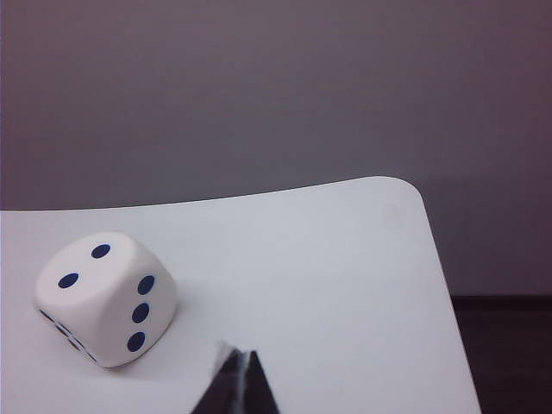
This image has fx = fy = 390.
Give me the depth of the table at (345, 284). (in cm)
35.9 cm.
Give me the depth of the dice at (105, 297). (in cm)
28.9 cm.
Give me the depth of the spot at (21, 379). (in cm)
33.5 cm.
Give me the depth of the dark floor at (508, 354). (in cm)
103.1 cm.
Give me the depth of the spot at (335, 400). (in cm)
27.8 cm.
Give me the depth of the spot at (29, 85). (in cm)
82.6 cm.
